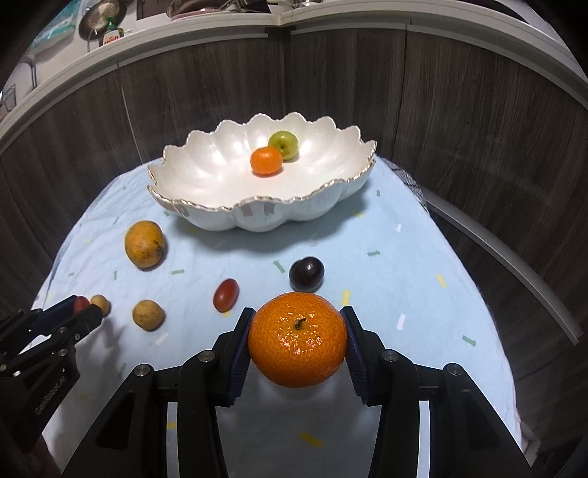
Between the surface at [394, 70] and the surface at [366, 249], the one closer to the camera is the surface at [366, 249].
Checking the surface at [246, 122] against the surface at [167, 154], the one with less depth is the surface at [167, 154].
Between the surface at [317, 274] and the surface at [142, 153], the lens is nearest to the surface at [317, 274].
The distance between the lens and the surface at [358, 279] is 187 mm.
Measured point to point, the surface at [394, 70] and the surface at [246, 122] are 423 mm apart.
